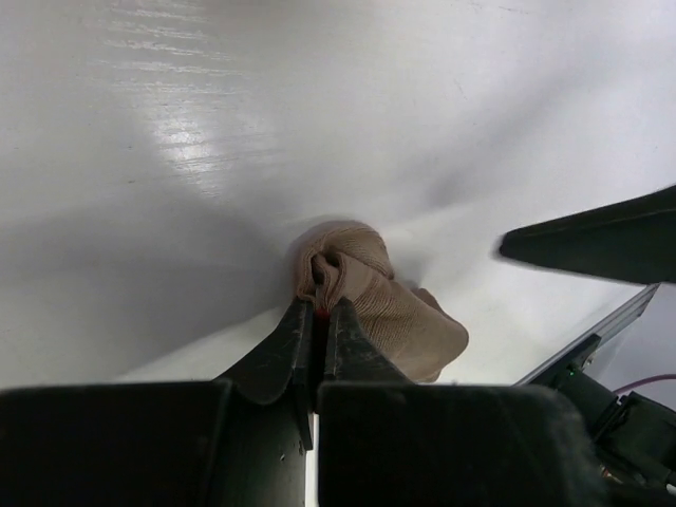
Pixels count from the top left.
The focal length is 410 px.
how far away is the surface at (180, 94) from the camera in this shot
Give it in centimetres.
9.8
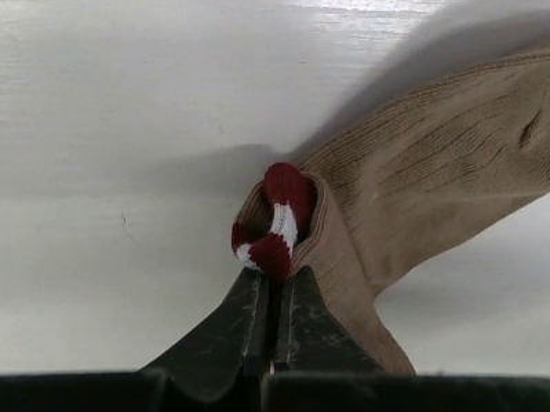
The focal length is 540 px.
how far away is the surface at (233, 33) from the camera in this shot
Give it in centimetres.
13.0
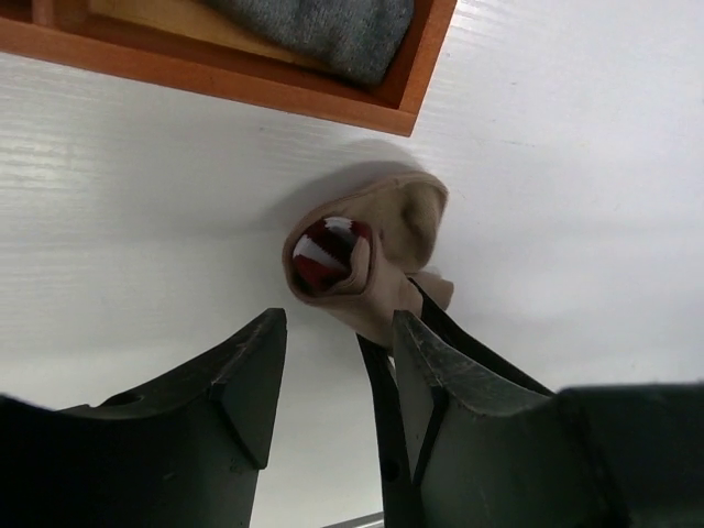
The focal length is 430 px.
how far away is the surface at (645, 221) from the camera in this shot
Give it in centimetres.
26.5
